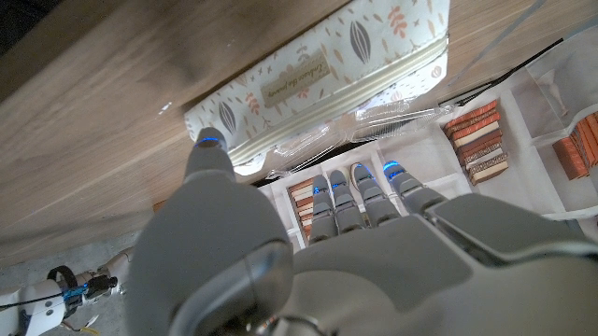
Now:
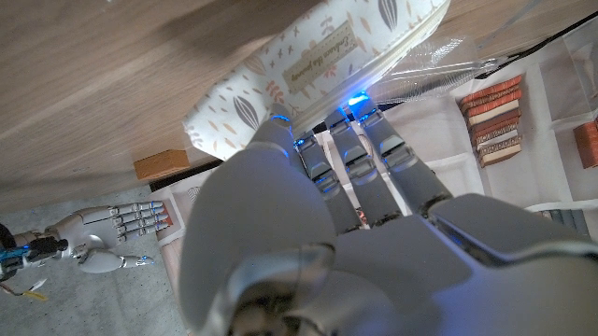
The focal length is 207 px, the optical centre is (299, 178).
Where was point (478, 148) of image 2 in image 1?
[468, 168]
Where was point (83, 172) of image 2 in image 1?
[110, 217]
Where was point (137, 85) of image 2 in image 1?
[168, 152]
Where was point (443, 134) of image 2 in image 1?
[432, 157]
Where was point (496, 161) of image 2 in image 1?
[486, 178]
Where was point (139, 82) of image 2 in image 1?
[170, 150]
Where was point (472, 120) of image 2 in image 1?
[458, 143]
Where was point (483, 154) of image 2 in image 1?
[473, 172]
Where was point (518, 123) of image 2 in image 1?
[501, 142]
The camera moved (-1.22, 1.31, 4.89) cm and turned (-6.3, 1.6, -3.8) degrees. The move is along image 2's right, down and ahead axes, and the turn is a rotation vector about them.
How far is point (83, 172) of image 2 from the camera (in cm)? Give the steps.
Same point in image 1: (110, 217)
Lens distortion: small
With the camera's turn undone = (110, 217) rotated by (6.3, -1.6, 3.8) degrees = (100, 182)
Parallax in x = 100 - 83 = 17 px
Pixels from centre = 100 - 299 = -199 px
Depth = (focal length * move right - pixels from centre * move ahead) / parallax = (207 * (-1.22) - (-199) * 4.89) / 17 = (-252.54 - (-973.11)) / 17 = 720.57 / 17 = 42.4 cm
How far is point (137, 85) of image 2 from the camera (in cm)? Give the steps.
Same point in image 1: (168, 152)
Lens distortion: small, but non-square pixels can throw off triangulation
Estimated depth: about 19.2 cm
